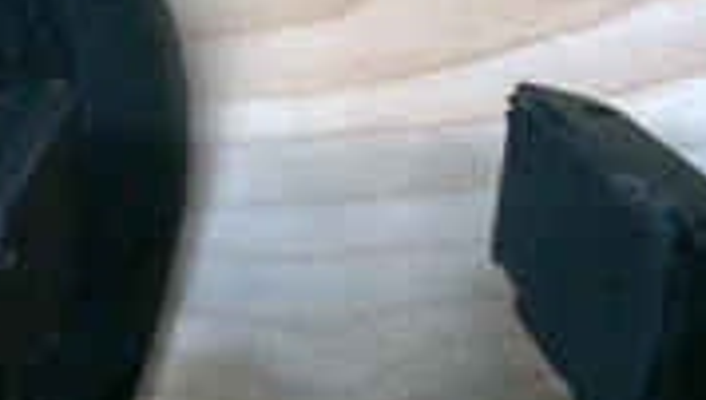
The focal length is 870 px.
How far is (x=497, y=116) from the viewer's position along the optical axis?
13.7 cm

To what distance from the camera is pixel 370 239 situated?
0.427 ft

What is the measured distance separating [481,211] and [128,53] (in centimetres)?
6.0

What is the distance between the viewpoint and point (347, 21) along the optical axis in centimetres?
14.9

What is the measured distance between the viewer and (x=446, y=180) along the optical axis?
0.133m

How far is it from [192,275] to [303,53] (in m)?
0.043

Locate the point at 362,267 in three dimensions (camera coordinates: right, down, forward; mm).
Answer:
(1, 10, 129)

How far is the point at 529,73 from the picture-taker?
0.461 ft

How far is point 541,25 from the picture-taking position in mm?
144

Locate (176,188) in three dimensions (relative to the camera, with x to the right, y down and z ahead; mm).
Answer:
(-28, -2, 133)

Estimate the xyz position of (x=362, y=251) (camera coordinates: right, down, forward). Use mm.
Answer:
(1, 7, 130)

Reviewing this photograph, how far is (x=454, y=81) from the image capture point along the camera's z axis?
0.463 ft

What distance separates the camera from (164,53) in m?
0.138

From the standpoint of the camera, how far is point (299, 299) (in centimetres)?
12.8

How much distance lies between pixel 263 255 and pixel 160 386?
0.079ft

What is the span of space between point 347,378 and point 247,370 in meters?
0.014
